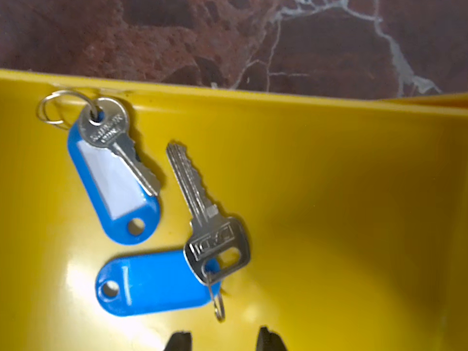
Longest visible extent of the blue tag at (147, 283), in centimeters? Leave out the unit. 4.0
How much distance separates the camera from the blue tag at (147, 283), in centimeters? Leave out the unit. 12.9
